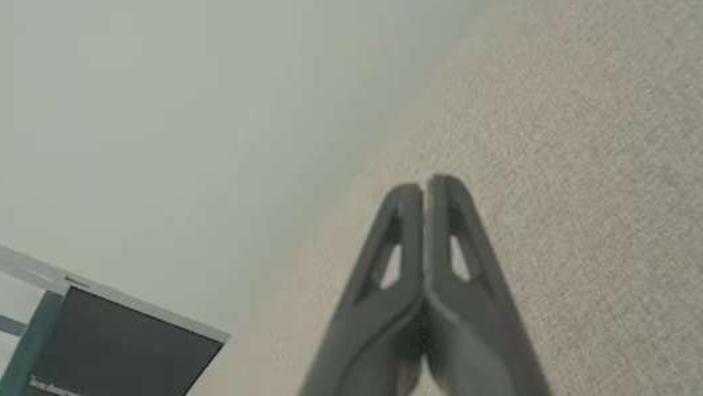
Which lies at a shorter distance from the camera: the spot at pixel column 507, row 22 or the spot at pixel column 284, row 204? spot at pixel column 507, row 22
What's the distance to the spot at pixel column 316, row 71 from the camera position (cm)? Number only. 84.1
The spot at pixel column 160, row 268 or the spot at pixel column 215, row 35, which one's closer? spot at pixel column 215, row 35
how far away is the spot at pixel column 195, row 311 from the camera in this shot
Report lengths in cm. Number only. 110.1
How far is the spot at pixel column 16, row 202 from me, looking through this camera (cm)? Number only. 97.2
